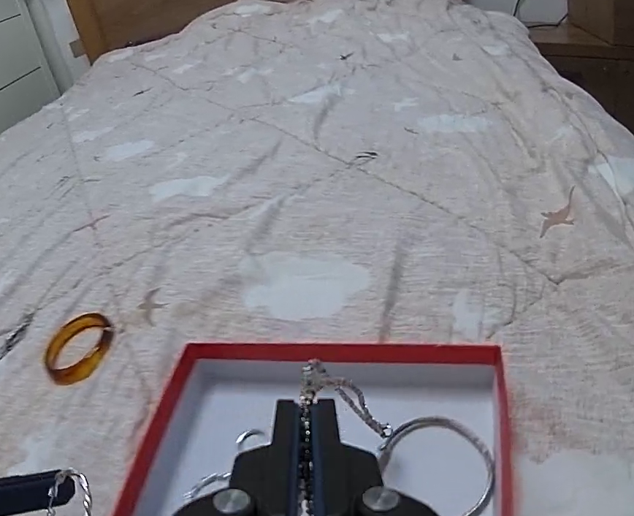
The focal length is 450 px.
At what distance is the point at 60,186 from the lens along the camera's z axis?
700 millimetres

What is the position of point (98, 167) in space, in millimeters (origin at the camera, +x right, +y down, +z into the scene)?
(-390, -169, 726)

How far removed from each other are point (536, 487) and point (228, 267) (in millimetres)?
299

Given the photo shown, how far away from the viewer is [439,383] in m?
0.260

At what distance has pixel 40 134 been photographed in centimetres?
103.7

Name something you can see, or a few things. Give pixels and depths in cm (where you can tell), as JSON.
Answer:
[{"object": "silver chain", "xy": [307, 503]}, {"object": "pink quilt", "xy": [348, 167], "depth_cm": 52.6}]

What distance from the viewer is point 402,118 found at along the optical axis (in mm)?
612

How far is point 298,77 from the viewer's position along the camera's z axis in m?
0.855

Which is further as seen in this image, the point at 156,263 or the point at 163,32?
the point at 163,32

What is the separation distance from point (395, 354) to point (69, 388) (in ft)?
0.875

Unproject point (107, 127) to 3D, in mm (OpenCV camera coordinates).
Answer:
(-470, -303, 909)

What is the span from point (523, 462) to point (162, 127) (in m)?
0.812

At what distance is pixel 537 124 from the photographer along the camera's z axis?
494 mm

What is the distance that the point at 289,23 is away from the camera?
1.155 meters

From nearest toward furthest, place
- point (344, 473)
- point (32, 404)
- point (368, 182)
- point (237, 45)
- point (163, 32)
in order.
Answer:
point (344, 473) → point (32, 404) → point (368, 182) → point (237, 45) → point (163, 32)

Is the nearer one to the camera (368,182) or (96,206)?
(368,182)

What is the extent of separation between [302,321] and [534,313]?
0.562 feet

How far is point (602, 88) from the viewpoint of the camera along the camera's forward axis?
4.055 feet
